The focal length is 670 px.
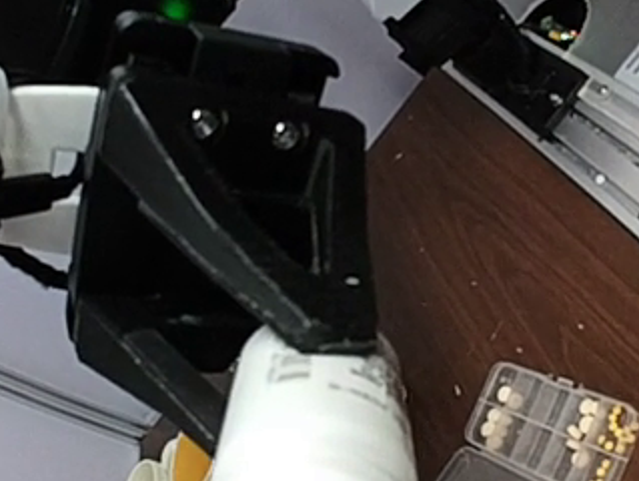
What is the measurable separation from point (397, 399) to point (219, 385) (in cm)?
5.9

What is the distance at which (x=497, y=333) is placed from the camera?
0.518m

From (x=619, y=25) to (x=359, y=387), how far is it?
54.3 centimetres

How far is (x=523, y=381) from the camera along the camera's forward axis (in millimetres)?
462

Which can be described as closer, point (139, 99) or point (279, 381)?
point (279, 381)

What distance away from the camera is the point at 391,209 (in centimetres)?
71.0

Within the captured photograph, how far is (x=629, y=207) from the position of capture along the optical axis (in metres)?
0.464

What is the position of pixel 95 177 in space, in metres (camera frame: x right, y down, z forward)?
(-0.055, -0.015, 0.160)

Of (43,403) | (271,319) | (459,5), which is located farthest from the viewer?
(43,403)

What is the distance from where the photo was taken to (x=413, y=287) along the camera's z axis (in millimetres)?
630

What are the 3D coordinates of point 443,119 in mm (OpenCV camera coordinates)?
(133, -129, 705)

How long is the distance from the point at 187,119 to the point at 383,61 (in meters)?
0.711

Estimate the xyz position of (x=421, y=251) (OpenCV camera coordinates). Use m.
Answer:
(0.098, 0.011, 0.642)

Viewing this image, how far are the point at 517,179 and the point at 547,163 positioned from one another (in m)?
0.033

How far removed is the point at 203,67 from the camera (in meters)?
0.164

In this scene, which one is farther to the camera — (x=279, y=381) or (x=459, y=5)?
(x=459, y=5)

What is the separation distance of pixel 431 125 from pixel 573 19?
0.645ft

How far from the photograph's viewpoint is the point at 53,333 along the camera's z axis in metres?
0.935

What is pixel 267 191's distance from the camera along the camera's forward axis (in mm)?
162

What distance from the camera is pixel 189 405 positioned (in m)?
0.143

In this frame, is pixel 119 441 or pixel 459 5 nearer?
pixel 459 5

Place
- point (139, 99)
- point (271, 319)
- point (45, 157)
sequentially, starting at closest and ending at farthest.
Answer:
point (271, 319) < point (139, 99) < point (45, 157)

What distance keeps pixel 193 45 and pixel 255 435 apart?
0.350ft
